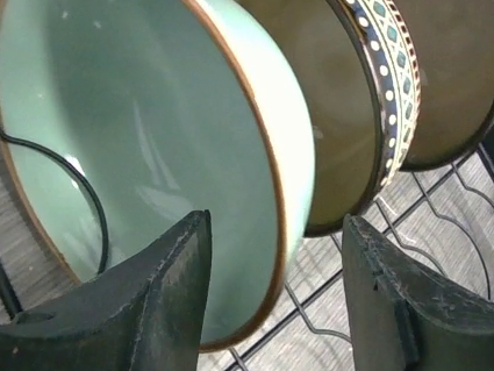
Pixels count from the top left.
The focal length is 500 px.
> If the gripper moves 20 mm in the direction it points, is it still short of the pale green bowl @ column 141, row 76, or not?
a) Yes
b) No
a
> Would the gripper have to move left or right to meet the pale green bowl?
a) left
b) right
a
